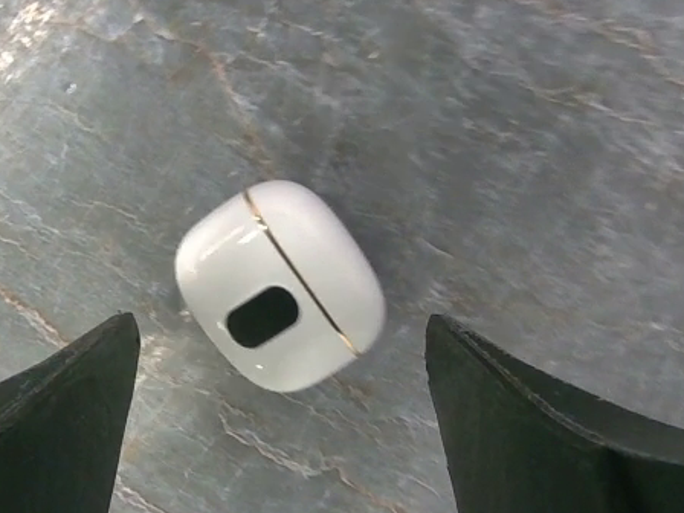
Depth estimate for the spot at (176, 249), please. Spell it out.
Sixteen centimetres.

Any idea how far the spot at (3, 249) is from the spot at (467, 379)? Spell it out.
Thirteen centimetres.

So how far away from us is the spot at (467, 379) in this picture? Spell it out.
Twelve centimetres.

